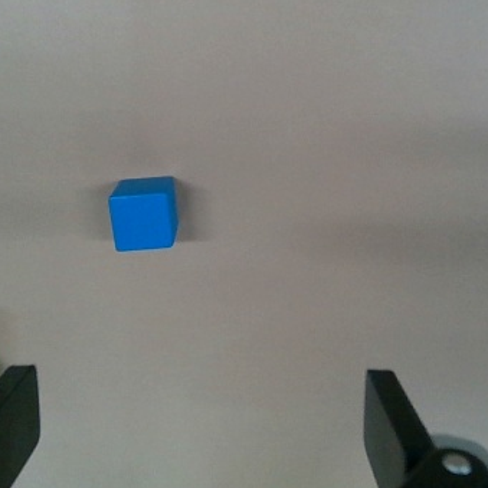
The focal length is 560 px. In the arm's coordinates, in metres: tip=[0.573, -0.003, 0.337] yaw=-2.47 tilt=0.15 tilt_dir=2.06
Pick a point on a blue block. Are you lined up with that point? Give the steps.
Blue block: pixel (143, 203)
Spot straight below the gripper: (238, 147)
Offset right in the image ≈ -0.077 m
Offset up in the image ≈ -0.036 m
Image right, in the arm's axes = (cos(yaw), sin(yaw)) = (cos(-2.47), sin(-2.47)) = (-0.783, -0.622)
Image up, in the arm's axes = (-sin(yaw), cos(yaw)) = (0.622, -0.783)
Move = offset right × image right + offset up × image up = -0.077 × (-0.783, -0.622) + (-0.036) × (0.622, -0.783) = (0.038, 0.076) m
Target = tip + move = (0.573, -0.003) + (0.038, 0.076) = (0.611, 0.073) m
Distance to move = √(0.038² + 0.076²) = 0.085 m
Lined up (within 0.02 m)? 0.085 ≥ 0.02, so no
